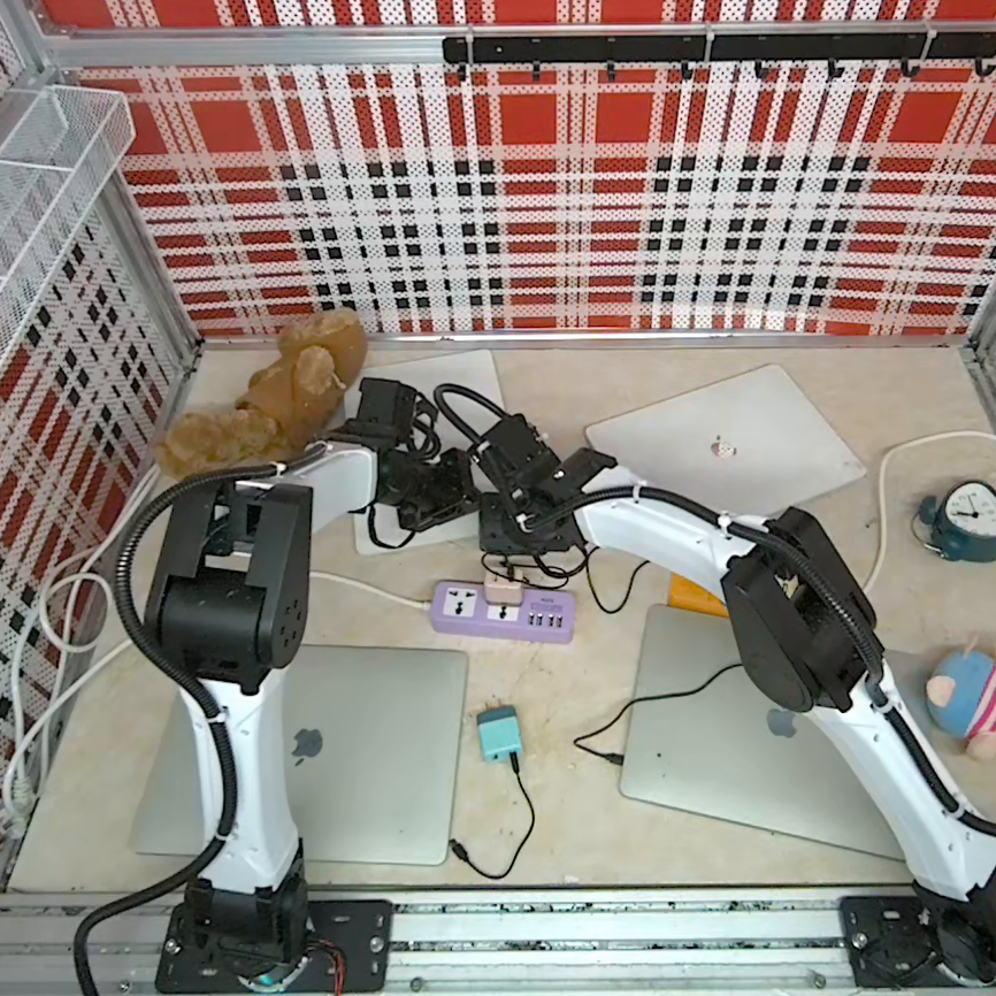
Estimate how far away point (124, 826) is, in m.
0.818
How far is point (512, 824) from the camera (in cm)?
82.5
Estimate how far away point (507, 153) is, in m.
1.049
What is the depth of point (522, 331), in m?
1.257
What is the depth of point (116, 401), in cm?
110.4
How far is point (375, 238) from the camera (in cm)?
115.6
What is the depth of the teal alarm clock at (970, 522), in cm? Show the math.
Real size: about 9.5 cm
Endpoints: (949, 485), (991, 559)
Size in pixels = sqrt((991 - 949)^2 + (559 - 485)^2) = 85 px
Focal length: about 840 px
Distance = focal length * real size / size in pixels = 840 * 9.5 / 85 = 93.9 cm
